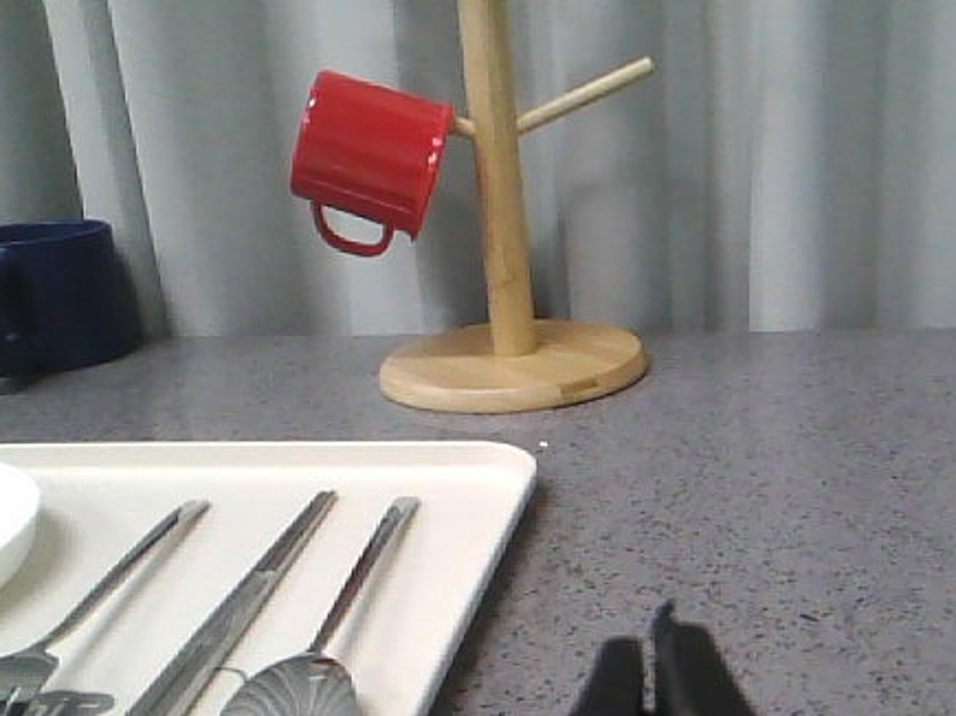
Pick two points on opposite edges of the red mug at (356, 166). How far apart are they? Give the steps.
True size ~ 6.7 cm
Edges: (295, 149), (433, 188)
Size in the image = sqrt((433 - 295)**2 + (188 - 149)**2) = 143 px
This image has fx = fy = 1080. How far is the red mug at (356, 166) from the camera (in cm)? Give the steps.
Distance from the camera = focal length * true size / size in the image = 1080 * 6.7 / 143 = 50.6 cm
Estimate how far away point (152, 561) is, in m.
0.40
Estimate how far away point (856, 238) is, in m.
0.66
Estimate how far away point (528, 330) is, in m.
0.60
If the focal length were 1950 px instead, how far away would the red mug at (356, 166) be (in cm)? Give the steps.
Distance from the camera = focal length * true size / size in the image = 1950 * 6.7 / 143 = 91.4 cm
